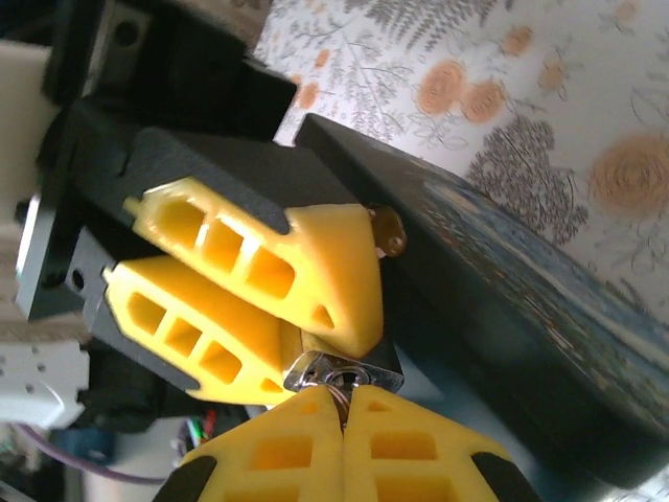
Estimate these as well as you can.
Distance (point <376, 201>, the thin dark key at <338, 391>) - 70 mm
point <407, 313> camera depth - 119 mm
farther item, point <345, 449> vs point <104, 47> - Point <104, 47>
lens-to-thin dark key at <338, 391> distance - 87 mm
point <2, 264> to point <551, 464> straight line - 730 mm
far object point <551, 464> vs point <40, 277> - Point <40, 277>
